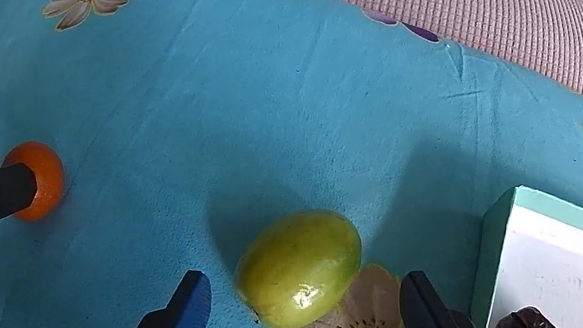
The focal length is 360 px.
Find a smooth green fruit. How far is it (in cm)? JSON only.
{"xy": [301, 277], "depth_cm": 11.8}
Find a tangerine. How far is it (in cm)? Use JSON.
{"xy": [47, 170], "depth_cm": 14.0}
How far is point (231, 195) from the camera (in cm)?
16.1
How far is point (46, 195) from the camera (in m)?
0.14
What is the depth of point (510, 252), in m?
0.15
